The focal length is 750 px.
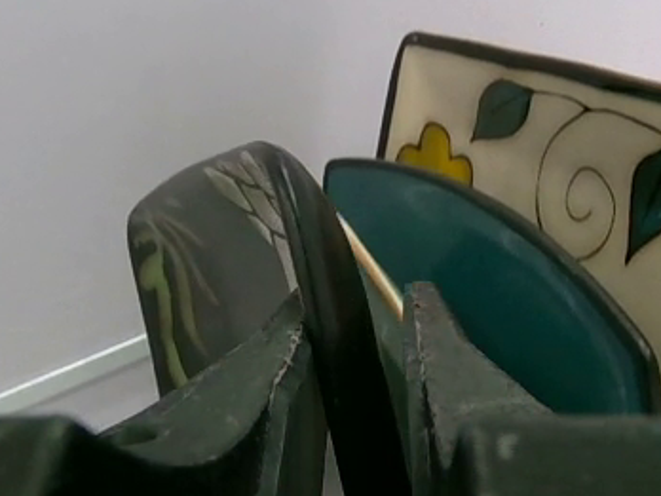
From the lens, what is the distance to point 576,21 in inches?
14.51

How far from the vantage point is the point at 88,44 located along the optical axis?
0.903 ft

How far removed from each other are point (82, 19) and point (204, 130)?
0.063 m

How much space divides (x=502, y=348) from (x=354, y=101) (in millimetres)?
175

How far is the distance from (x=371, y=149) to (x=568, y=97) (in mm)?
146

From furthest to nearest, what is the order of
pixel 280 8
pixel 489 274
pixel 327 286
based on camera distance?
pixel 280 8
pixel 489 274
pixel 327 286

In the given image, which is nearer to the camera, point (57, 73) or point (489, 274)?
point (489, 274)

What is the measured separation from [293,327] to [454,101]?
0.575ft

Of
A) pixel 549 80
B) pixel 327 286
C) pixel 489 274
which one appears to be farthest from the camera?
pixel 549 80

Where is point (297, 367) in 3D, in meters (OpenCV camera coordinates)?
(-0.004, 0.016, 0.099)

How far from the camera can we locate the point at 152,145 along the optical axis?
303mm

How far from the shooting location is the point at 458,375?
3.69 inches

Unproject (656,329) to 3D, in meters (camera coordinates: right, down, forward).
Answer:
(0.091, 0.023, 0.201)

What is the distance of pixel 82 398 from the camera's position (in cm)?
33.2

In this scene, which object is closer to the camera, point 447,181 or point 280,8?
point 447,181

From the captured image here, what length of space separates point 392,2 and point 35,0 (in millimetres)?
143

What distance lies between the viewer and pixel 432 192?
0.222 metres

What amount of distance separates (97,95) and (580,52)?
0.241m

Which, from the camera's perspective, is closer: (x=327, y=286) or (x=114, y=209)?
(x=327, y=286)

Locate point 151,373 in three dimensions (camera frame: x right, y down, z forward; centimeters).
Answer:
(-7.9, 5.5, 34.1)

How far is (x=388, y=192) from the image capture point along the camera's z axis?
0.240 metres

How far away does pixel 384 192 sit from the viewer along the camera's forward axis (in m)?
0.241

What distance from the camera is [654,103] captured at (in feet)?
0.621
